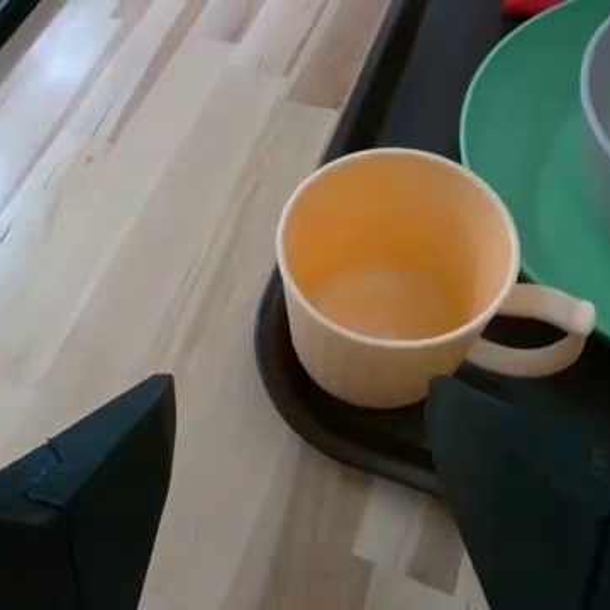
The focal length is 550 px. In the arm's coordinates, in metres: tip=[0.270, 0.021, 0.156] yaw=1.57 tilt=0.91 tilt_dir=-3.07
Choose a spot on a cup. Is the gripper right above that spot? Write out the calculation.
Cup: at (397, 239)
Where the gripper would land: (319, 538)
Offset right in the picture: about 0.042 m
Offset up in the picture: about 0.116 m
Picture right, in the arm's axes = (cos(yaw), sin(yaw)) = (cos(1.57), sin(1.57)) = (0.001, 1.000)
Picture up, in the arm's axes = (-sin(yaw), cos(yaw)) = (-1.000, 0.001)
Move = offset right * picture right + offset up * picture up = 0.042 * (0.001, 1.000) + 0.116 * (-1.000, 0.001) = (-0.116, 0.042) m
New position = tip + move = (0.270, 0.021) + (-0.116, 0.042) = (0.154, 0.063) m
Distance to move = sqrt((-0.116)^2 + 0.042^2) = 0.123 m
Lined up (within 0.02 m)? 0.123 >= 0.02, so no
